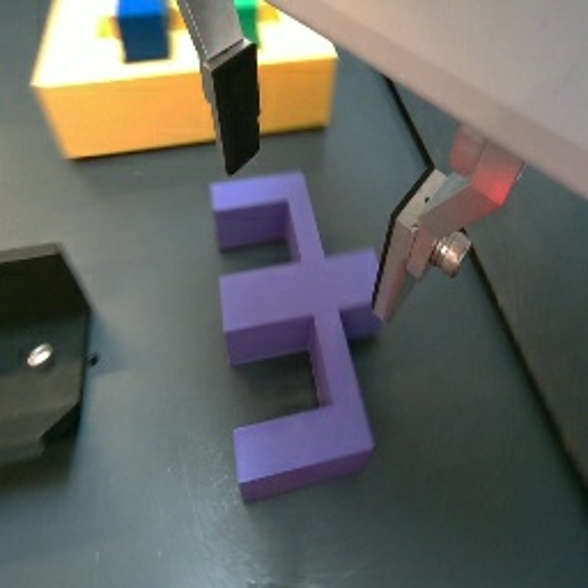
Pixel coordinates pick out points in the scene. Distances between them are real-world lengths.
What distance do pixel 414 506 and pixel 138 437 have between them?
15.6 cm

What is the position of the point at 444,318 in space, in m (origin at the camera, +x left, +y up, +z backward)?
(-0.108, -0.013, -0.246)

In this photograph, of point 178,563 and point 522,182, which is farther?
point 522,182

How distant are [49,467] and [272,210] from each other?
0.177m

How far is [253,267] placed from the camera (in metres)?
0.260

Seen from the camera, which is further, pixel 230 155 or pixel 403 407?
pixel 403 407

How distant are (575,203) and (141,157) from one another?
1.058ft

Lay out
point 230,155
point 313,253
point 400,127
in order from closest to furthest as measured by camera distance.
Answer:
point 230,155 → point 313,253 → point 400,127

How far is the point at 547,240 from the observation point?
0.229m

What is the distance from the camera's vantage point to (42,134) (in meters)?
0.319

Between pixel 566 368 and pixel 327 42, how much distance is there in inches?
9.79

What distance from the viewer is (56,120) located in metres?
0.278

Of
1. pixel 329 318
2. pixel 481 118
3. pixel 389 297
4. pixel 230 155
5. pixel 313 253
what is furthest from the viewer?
pixel 313 253

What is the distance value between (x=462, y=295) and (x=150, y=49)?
27.2 cm

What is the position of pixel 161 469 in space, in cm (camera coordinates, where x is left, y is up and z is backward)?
(6.9, -7.3, -19.6)

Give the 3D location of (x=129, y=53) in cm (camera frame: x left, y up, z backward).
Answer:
(12.1, 13.8, -27.2)

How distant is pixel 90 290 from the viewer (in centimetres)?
24.7

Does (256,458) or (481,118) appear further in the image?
(256,458)

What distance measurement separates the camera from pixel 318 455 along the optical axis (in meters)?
0.173

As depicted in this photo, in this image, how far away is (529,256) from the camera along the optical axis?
0.235 meters

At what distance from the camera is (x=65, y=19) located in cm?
30.3

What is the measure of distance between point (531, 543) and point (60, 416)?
0.824ft

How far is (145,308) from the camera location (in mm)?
242
